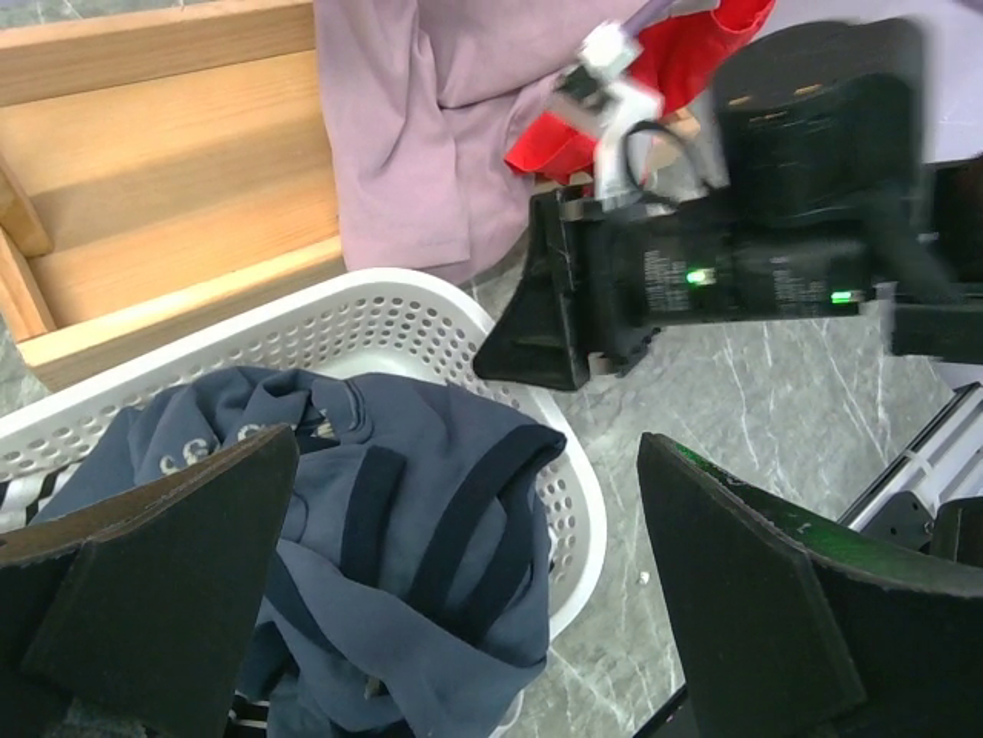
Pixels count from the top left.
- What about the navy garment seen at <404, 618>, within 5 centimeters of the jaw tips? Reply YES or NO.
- NO.
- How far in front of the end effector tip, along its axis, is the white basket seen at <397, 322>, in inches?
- About 8.0 inches.
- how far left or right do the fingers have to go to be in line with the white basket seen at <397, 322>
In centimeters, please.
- 5.9 centimeters left.
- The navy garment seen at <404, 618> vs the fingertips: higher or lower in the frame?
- Lower.
